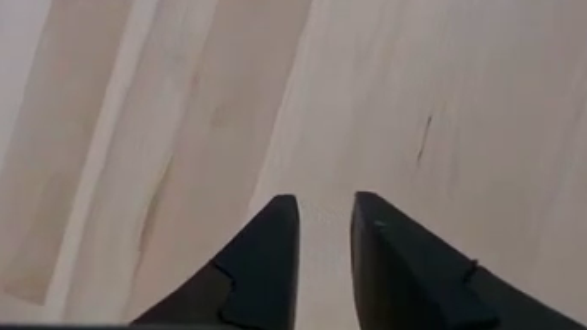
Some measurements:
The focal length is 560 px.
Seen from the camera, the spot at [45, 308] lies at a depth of 302 millimeters.
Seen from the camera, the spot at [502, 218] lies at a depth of 272 millimeters.
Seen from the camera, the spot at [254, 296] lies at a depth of 67 millimeters.
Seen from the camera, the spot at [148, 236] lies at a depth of 294 millimeters.
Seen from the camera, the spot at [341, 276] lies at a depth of 283 millimeters.
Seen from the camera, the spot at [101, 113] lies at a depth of 294 millimeters.
